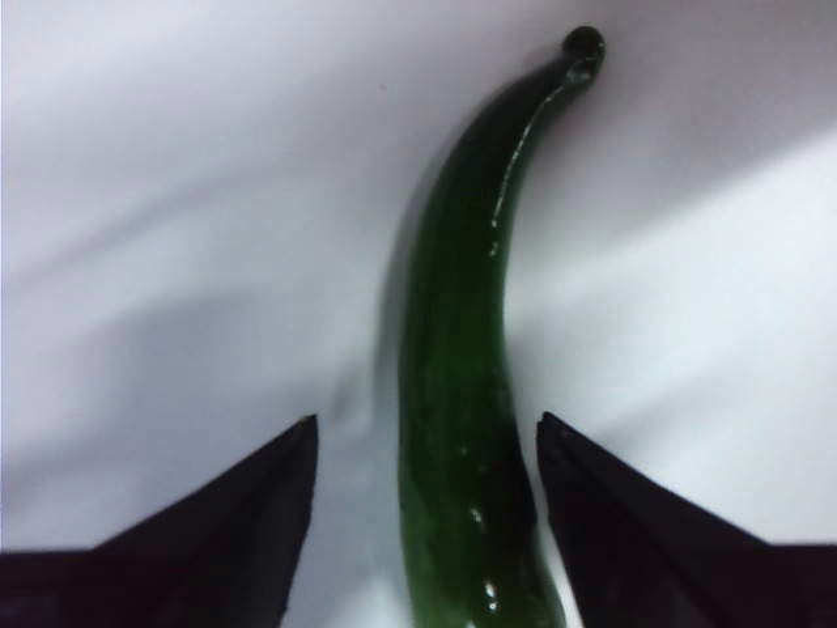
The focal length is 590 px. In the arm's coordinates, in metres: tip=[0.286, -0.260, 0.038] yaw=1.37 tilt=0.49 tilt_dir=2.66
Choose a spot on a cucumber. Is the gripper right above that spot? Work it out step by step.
Cucumber: at (458, 380)
Going straight down, the gripper lands at: (428, 434)
Offset right in the image ≈ 0.005 m
Offset up in the image ≈ 0.012 m
Image right, in the arm's axes = (cos(yaw), sin(yaw)) = (cos(1.37), sin(1.37)) = (0.199, 0.980)
Image up, in the arm's axes = (-sin(yaw), cos(yaw)) = (-0.980, 0.199)
Move = offset right · image right + offset up · image up = 0.005 · (0.199, 0.980) + 0.012 · (-0.980, 0.199) = (-0.011, 0.007) m
Goal = tip + move = (0.286, -0.260) + (-0.011, 0.007) = (0.275, -0.253) m
Distance to move = √((-0.011)² + 0.007²) = 0.013 m
Lined up (within 0.02 m)? 0.013 < 0.02, so yes
